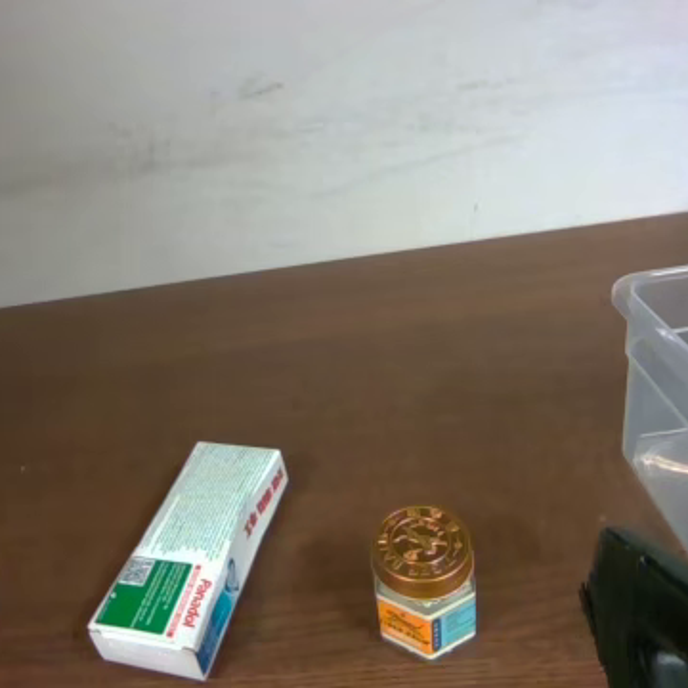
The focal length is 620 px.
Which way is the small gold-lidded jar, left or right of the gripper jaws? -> right
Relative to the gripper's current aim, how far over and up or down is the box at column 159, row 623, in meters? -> 0.055 m to the left, 0.140 m down
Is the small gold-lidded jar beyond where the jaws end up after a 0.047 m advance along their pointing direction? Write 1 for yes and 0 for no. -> 1
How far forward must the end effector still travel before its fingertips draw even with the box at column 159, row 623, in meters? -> about 0.105 m
